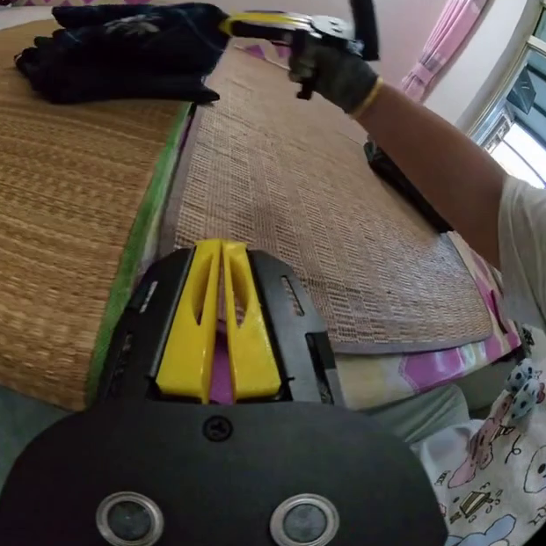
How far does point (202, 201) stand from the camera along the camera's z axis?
1.107 ft

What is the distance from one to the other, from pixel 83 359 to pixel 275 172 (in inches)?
18.73

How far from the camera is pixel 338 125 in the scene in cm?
110.7

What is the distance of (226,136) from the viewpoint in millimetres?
482

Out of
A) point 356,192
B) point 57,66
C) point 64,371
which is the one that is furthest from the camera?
point 356,192

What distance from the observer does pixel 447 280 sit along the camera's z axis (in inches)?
28.20

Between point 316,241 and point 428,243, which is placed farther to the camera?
point 428,243

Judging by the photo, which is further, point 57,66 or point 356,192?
point 356,192

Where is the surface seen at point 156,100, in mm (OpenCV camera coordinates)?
(-248, -379, 417)

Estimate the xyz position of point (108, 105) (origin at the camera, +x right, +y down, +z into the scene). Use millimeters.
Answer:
(-309, -322, 333)

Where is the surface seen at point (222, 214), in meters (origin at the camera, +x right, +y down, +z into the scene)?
(-0.073, -0.085, 0.347)

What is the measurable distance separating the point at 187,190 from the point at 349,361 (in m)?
0.341

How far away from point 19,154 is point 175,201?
24.5cm

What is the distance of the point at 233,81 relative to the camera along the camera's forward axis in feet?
2.559

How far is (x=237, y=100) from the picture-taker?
0.652 metres

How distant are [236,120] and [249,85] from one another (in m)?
0.467

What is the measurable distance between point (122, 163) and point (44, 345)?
262 mm

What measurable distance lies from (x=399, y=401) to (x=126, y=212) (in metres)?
0.493

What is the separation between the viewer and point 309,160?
0.635m

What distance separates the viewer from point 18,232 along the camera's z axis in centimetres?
16.2

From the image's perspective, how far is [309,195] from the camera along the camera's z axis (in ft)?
1.703

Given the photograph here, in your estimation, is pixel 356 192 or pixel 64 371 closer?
pixel 64 371

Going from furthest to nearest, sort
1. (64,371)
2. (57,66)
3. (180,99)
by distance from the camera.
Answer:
(180,99) > (57,66) > (64,371)
